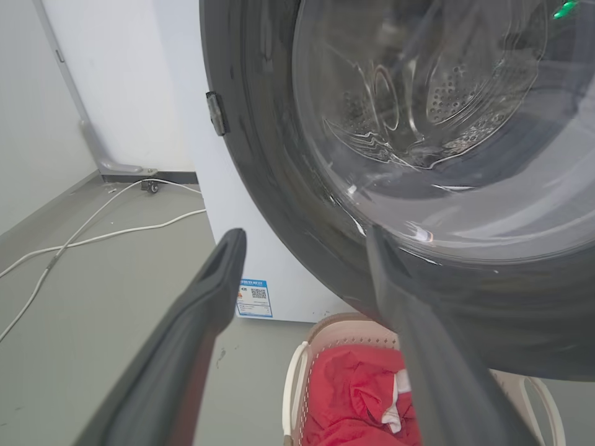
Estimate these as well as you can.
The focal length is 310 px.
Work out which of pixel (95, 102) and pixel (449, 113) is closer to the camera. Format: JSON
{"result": "pixel (449, 113)"}
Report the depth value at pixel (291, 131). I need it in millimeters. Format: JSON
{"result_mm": 356}
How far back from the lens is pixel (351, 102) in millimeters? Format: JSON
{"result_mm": 373}
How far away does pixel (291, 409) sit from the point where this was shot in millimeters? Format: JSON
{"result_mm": 355}
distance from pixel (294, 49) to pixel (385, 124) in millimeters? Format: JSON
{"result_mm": 149}
